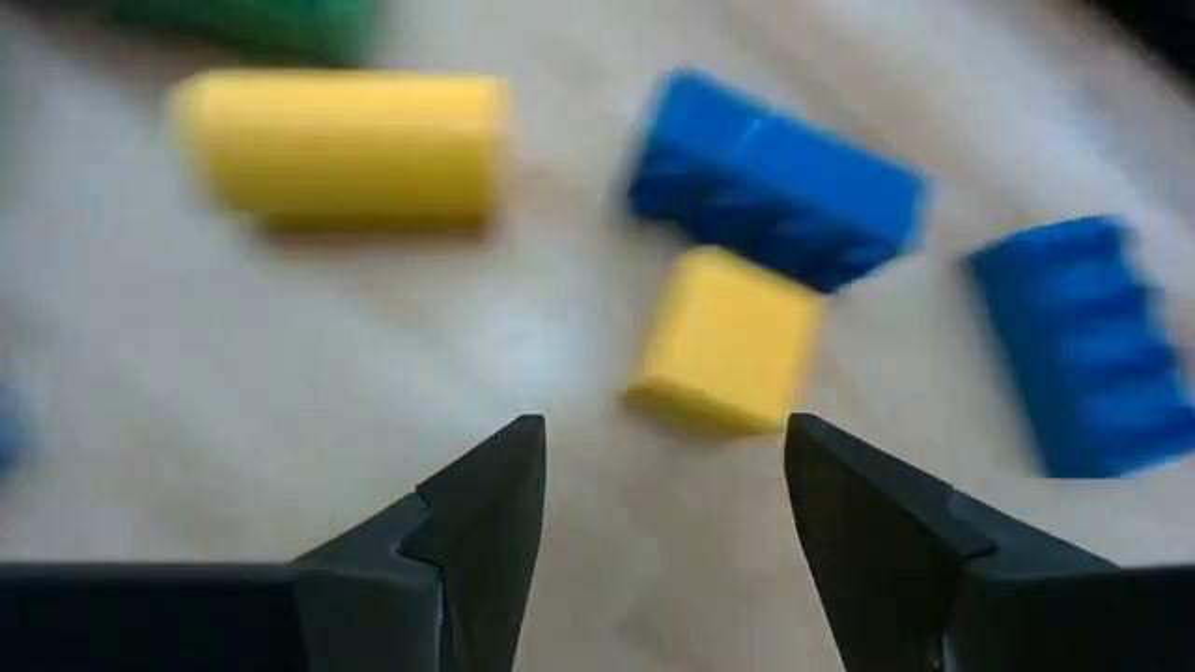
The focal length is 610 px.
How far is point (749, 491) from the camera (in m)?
0.149
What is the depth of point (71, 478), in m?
0.125
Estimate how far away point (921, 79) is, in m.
0.187
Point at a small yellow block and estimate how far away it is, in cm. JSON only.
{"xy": [723, 372], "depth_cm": 12.3}
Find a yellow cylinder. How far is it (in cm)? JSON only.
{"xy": [329, 148], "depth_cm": 12.2}
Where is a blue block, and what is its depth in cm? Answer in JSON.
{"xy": [1089, 353], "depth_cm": 15.0}
